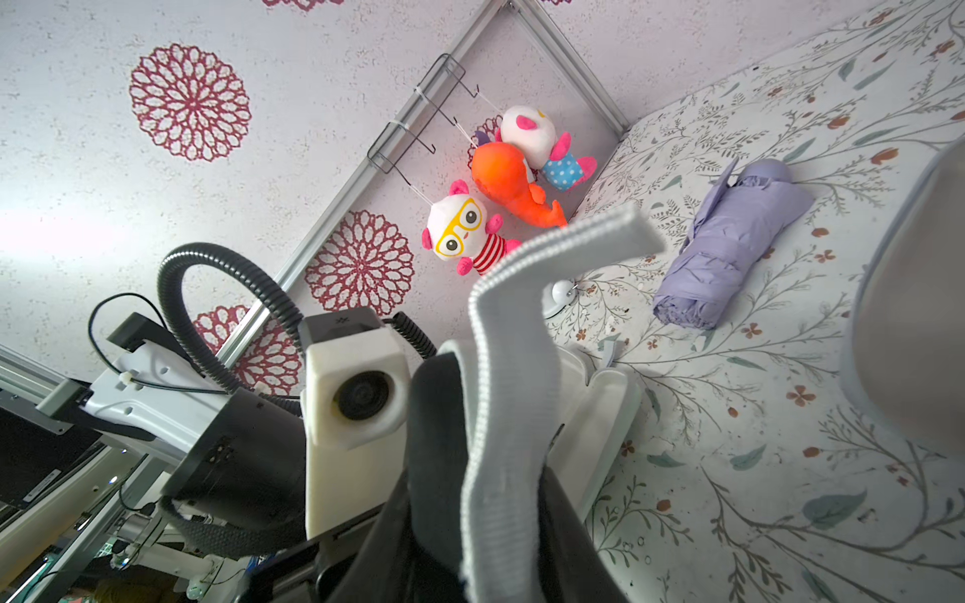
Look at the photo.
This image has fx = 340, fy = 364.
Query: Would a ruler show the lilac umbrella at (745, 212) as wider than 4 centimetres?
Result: Yes
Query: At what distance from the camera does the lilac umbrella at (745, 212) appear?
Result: 301 millimetres
